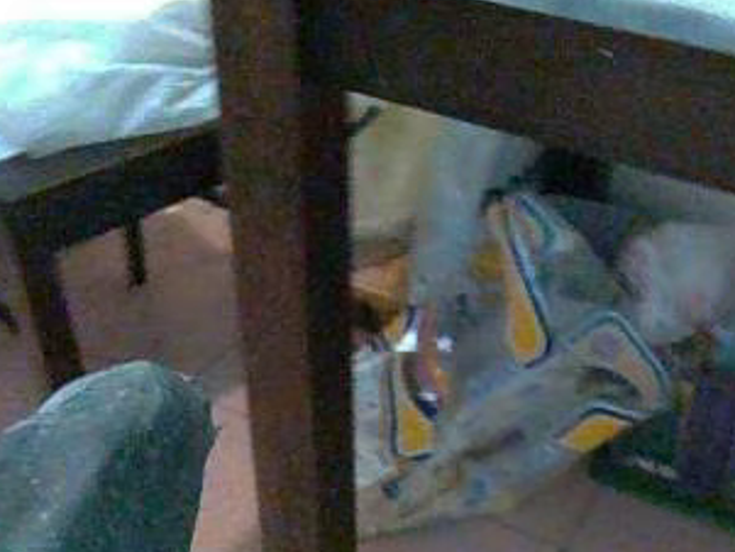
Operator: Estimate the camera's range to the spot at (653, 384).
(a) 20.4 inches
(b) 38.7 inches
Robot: b
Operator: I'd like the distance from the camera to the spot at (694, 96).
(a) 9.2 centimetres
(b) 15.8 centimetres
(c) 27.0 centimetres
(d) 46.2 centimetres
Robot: d
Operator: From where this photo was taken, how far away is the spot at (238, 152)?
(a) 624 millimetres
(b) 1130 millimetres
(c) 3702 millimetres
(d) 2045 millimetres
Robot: a
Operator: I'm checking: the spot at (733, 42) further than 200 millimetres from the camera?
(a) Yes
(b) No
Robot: a
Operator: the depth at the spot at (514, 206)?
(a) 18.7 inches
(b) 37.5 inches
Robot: b
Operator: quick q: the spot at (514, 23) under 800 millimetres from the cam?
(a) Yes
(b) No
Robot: a
